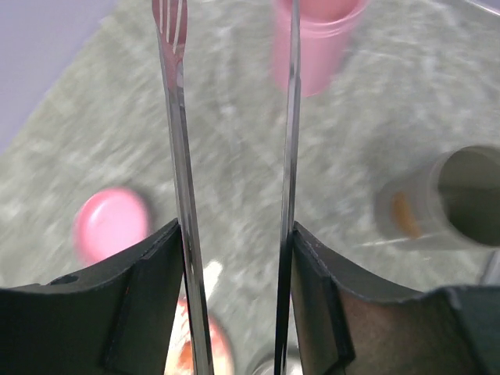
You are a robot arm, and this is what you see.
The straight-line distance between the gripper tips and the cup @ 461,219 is fifteen inches.
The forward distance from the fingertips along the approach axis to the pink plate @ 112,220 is six inches.
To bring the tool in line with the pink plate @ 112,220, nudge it left.
